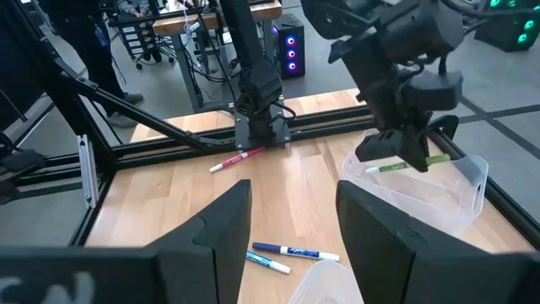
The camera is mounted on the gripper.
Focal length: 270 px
- If the camera were centred on the blue-capped white marker located at [274, 248] and should pan to centre the green marker located at [434, 159], which pan direction would be an error, right or left?
- left
- Starting at the green marker located at [434, 159] in the picture, which direction, left or right, leads horizontally to the blue-capped white marker located at [274, 248]?
- left
- Which of the green marker located at [434, 159] or the blue-capped white marker located at [274, 248] has the larger y coordinate if y increases downward in the image?
- the blue-capped white marker
